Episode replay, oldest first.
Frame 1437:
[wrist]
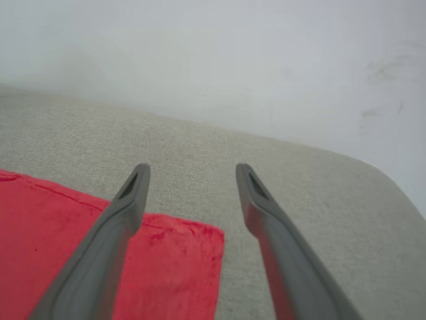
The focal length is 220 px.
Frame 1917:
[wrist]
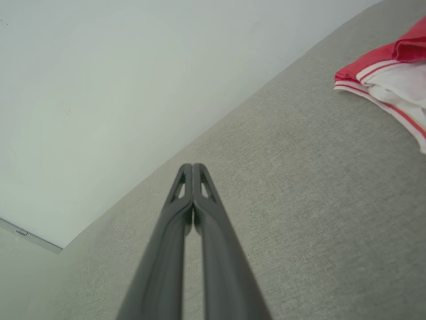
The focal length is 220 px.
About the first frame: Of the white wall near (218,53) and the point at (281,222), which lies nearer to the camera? the point at (281,222)
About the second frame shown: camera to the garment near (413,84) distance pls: 197 mm
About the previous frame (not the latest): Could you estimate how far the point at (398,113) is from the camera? 495 mm
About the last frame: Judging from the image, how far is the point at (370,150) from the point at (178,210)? 201 mm
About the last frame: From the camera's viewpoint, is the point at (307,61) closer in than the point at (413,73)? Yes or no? no
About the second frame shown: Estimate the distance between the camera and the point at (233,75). 595 mm
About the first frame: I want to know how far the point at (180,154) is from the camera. 281 mm
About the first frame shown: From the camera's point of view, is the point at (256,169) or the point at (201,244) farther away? the point at (256,169)
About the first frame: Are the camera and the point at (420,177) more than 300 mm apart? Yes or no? yes
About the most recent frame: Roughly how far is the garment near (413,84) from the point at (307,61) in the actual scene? 218 mm
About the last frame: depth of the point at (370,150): 206 mm
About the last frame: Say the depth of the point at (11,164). 709 mm
